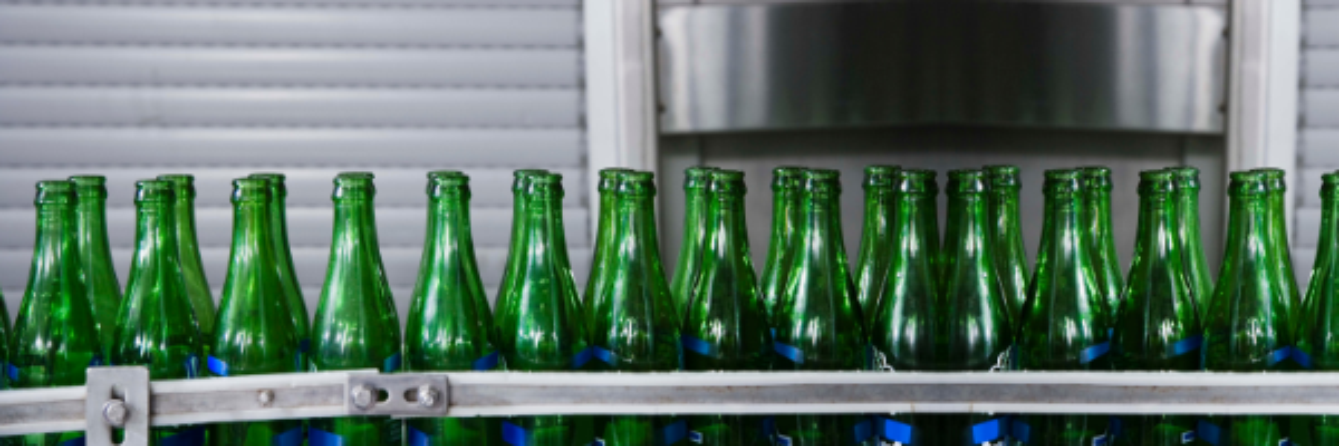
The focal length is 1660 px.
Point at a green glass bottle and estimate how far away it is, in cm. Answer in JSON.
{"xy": [286, 262], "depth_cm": 108.6}
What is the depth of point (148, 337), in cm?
104.4
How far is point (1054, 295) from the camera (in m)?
1.038
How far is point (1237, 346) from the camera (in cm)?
100.1
